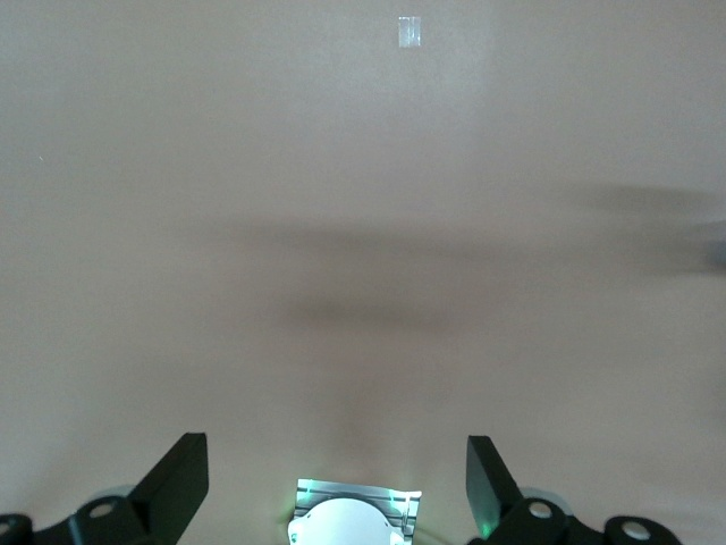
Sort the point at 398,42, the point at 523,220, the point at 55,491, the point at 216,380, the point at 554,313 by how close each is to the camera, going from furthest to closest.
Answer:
the point at 55,491
the point at 216,380
the point at 554,313
the point at 523,220
the point at 398,42

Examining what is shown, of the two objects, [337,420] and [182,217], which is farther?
[337,420]

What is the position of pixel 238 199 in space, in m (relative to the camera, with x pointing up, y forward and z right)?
(0.099, 0.555, -0.161)

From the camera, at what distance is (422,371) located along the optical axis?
0.62 m

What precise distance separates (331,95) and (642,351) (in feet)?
1.75

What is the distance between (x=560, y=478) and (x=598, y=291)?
0.31m

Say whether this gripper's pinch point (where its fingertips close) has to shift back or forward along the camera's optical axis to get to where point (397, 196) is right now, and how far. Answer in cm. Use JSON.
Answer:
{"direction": "forward", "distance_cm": 38.2}

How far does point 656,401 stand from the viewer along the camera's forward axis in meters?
0.63

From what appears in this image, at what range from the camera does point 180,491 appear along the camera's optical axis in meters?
0.13

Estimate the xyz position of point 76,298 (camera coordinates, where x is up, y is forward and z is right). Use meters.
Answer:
(-0.029, 0.609, -0.405)

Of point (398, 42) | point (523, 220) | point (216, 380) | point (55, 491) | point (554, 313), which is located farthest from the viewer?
point (55, 491)

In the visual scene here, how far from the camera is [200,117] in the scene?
1.722ft

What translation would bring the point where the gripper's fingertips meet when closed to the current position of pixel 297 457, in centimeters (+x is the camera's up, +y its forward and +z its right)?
(-21.8, 51.9, -9.7)

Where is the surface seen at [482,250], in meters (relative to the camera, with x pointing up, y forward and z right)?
(0.035, 0.564, 0.149)

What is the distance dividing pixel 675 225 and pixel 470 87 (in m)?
0.31

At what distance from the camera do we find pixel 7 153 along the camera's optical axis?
548 mm

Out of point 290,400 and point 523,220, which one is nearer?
point 523,220

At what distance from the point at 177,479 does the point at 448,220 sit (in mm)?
474

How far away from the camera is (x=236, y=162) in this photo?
0.54 m

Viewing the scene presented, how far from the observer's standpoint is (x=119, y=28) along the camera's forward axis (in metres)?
0.50

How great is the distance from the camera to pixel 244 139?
1.741ft

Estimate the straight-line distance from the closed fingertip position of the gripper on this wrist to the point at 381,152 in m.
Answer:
0.42

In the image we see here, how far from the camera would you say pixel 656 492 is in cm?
67.8

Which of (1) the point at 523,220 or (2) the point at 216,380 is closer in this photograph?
(1) the point at 523,220

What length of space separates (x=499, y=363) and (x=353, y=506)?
321 mm

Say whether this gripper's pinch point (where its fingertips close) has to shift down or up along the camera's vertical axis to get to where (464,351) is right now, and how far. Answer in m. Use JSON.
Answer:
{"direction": "down", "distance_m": 0.041}

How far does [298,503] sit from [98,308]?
1.423 feet
